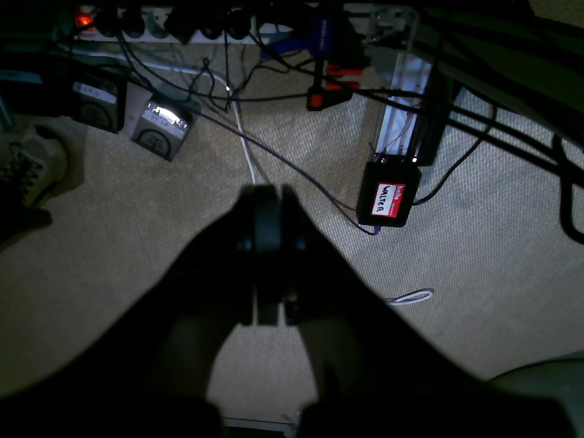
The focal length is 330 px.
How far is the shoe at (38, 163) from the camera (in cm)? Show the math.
Actual span ≈ 14.4 cm
Opposite edges: (15, 188), (59, 141)
Span in the image = √((59 − 15)² + (188 − 141)²) = 64 px
Depth = focal length × actual span ÷ span in the image = 330 × 14.4 ÷ 64 = 74.2 cm
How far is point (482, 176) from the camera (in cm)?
68.4
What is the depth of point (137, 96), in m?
0.639
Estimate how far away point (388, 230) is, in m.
0.780
